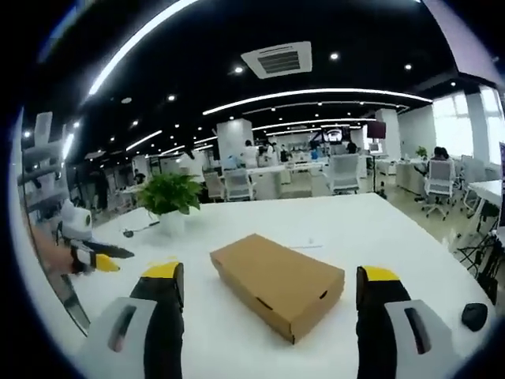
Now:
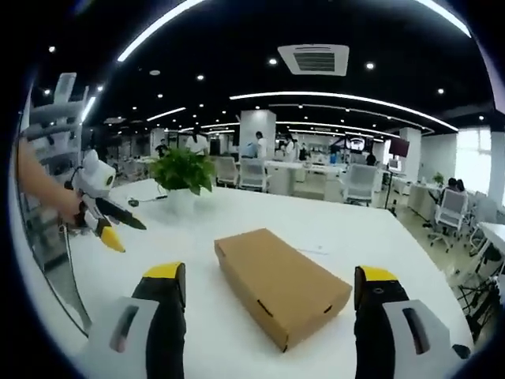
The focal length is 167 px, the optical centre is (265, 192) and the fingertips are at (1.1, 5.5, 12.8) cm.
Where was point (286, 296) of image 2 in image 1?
[282, 290]
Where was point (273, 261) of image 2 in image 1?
[266, 261]
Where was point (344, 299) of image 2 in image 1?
[340, 284]
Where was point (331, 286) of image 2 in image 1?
[325, 274]
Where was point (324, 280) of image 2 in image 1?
[318, 270]
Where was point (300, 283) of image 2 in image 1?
[294, 276]
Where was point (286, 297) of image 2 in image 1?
[282, 290]
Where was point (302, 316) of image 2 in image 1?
[302, 305]
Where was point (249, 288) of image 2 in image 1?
[248, 289]
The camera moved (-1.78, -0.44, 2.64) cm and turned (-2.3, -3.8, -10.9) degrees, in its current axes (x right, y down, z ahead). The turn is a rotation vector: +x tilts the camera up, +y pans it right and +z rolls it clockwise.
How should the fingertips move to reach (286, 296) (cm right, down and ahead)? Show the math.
Match in image 1: (282, 290)
Lens distortion: too large to triangulate
Estimated depth ≈ 23.1 cm
Right of the camera ≈ 3.3 cm
Down from the camera ≈ 16.8 cm
Offset = (right, down, depth) − fingertips = (3.3, 16.8, 23.1) − (1.1, 5.5, 12.8) = (2.2, 11.3, 10.3) cm
If I closed now, would that point be between the fingertips? no
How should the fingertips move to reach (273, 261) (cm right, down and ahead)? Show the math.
Match in image 1: (266, 261)
Lens distortion: small
With the camera's turn undone = (266, 261) rotated by (2.3, 3.8, 10.9) degrees = (265, 253)
Disparity in x = 265 − 273 = -8 px, too small to triangulate
Estimated depth ≈ 32.6 cm
Right of the camera ≈ 1.6 cm
Down from the camera ≈ 14.4 cm
Offset = (right, down, depth) − fingertips = (1.6, 14.4, 32.6) − (1.1, 5.5, 12.8) = (0.5, 8.9, 19.8) cm
If I closed now, would that point be between the fingertips? no
